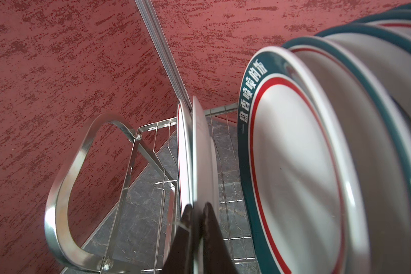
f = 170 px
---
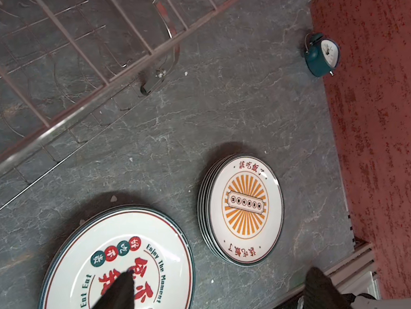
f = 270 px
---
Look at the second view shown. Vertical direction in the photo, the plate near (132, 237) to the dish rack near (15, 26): up.
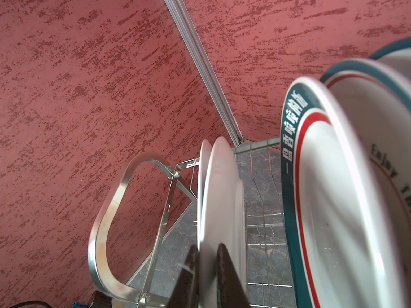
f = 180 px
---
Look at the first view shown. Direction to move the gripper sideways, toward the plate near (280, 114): right.
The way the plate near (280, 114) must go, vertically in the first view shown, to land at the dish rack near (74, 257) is down.
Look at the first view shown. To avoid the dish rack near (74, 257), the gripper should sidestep right.
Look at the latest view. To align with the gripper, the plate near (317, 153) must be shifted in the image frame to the left.
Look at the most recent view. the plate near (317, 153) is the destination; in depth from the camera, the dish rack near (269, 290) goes closer
